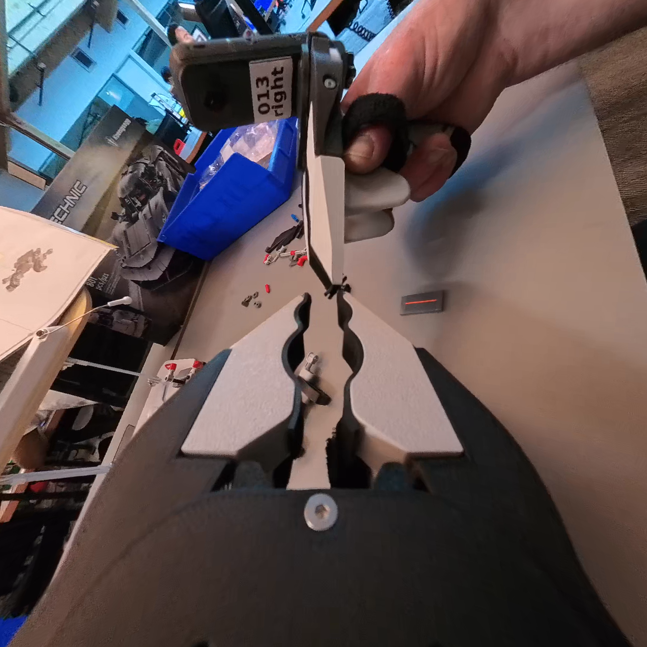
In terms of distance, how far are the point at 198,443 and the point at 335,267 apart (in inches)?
4.05

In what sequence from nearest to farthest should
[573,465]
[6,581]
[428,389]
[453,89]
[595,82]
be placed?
1. [428,389]
2. [573,465]
3. [453,89]
4. [595,82]
5. [6,581]

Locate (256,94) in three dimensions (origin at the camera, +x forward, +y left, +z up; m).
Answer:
(0.191, 0.047, 0.161)

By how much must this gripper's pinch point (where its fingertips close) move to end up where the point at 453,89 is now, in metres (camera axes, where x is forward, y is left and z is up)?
(0.014, -0.079, 0.128)

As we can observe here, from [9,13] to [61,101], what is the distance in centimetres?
107.4

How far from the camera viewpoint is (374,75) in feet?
0.516

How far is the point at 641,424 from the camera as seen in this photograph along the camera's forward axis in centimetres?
11.3

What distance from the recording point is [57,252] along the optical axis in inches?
14.06

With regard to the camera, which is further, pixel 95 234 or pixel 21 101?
pixel 21 101

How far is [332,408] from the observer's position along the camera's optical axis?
22.1 cm

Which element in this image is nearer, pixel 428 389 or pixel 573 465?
pixel 428 389

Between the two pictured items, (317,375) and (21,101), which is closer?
(317,375)

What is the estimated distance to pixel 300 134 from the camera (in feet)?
0.596

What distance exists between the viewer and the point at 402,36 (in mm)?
150

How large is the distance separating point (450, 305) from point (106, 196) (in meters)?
0.612

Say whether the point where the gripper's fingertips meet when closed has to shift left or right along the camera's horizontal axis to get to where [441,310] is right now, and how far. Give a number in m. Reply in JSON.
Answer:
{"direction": "right", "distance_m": 0.083}

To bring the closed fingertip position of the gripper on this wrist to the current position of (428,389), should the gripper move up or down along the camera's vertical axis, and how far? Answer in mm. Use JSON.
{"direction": "down", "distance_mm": 35}

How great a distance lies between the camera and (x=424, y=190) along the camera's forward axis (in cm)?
19.0

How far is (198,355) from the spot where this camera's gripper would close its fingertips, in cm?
36.1

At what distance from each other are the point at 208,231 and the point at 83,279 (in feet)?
0.722

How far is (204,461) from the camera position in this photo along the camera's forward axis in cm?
6.1

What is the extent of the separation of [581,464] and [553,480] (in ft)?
0.044

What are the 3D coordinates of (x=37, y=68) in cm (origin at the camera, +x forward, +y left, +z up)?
(469.7, 494.8, 441.7)

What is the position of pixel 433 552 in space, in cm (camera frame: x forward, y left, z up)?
(4.4, -1.8, -3.7)

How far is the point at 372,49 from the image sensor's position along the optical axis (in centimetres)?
45.5

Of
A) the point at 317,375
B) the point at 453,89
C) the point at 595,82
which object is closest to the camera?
the point at 453,89

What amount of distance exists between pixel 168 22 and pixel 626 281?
7.646 m
